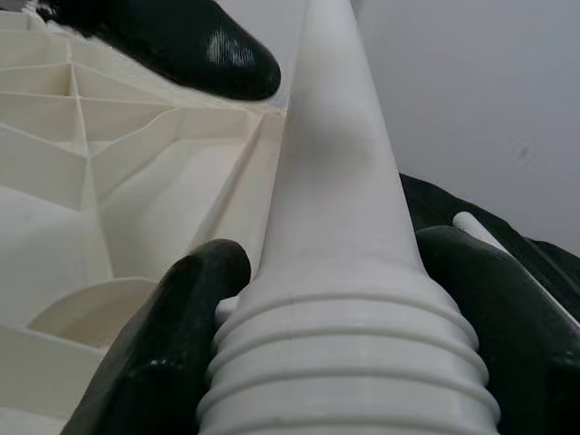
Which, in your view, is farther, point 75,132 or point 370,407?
point 75,132

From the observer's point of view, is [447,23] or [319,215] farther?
[447,23]

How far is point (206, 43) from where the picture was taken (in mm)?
80

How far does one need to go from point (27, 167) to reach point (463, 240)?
26.1cm

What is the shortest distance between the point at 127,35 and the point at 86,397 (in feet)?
0.216

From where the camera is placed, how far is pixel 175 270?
76 mm

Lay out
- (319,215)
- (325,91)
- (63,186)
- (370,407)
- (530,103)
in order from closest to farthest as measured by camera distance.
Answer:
(370,407) → (319,215) → (325,91) → (63,186) → (530,103)

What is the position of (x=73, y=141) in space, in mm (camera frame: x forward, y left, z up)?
(300, 168, 59)

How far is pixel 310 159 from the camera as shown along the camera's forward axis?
0.317 ft

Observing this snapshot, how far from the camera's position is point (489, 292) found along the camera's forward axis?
6.4 centimetres

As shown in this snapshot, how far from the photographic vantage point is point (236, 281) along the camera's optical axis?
0.082 metres

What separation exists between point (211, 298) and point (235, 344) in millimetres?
12

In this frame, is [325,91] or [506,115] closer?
[325,91]

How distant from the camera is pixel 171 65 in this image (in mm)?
79

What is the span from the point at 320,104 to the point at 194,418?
0.286ft

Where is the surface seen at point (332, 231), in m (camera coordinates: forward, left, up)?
(0.073, -0.008, -0.003)

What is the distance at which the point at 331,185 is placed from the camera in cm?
8.6

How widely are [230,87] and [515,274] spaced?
67 millimetres

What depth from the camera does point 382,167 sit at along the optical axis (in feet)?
0.311

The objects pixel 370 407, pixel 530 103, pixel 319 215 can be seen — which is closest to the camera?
pixel 370 407

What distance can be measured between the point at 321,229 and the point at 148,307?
0.111ft

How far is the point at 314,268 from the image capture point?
0.065m

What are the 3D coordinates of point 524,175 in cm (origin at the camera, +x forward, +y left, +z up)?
(49.4, -30.5, 5.5)
